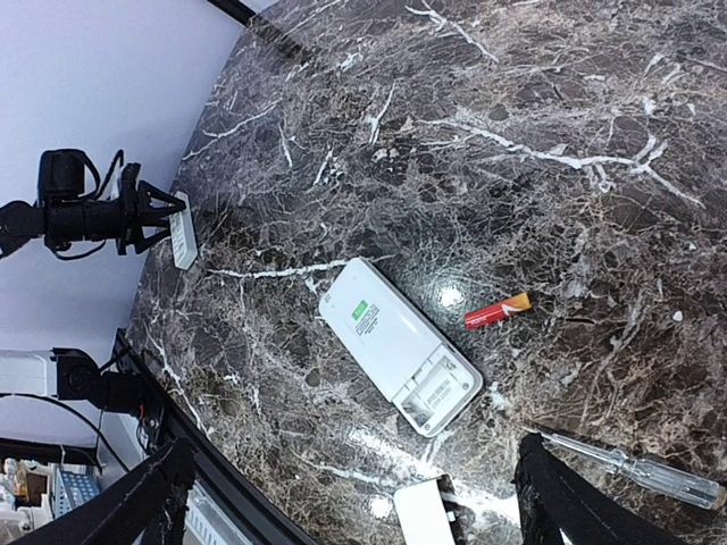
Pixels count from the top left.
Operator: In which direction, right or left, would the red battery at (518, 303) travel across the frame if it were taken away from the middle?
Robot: Right.
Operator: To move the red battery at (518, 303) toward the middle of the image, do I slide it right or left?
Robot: Left.
